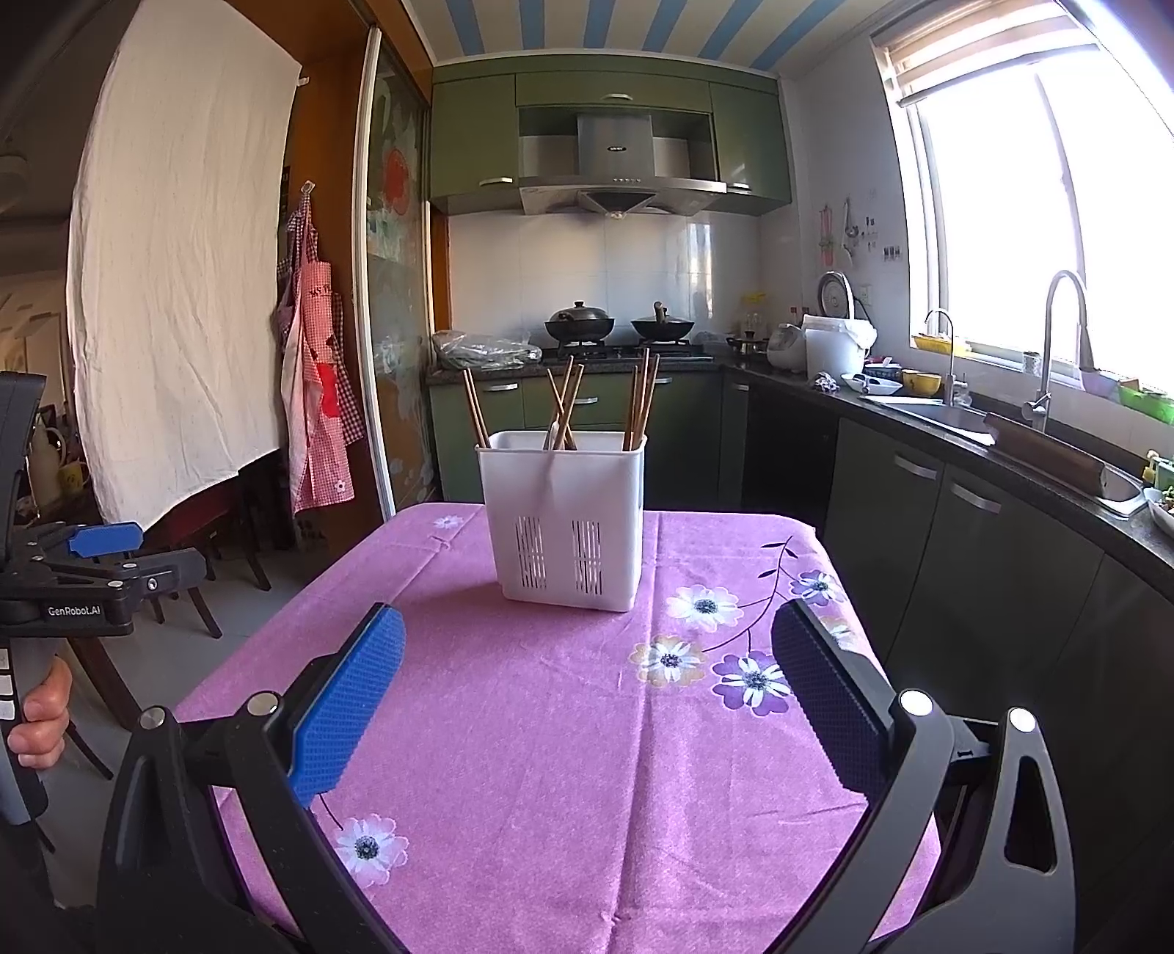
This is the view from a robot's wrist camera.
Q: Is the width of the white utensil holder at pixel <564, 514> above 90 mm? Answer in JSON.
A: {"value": true}
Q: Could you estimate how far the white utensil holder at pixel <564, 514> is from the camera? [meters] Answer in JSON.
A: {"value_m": 0.392}
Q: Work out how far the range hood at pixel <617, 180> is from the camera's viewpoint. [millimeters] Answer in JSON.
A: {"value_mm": 1686}
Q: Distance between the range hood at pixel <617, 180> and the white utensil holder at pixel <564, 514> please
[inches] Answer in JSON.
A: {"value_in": 74.7}
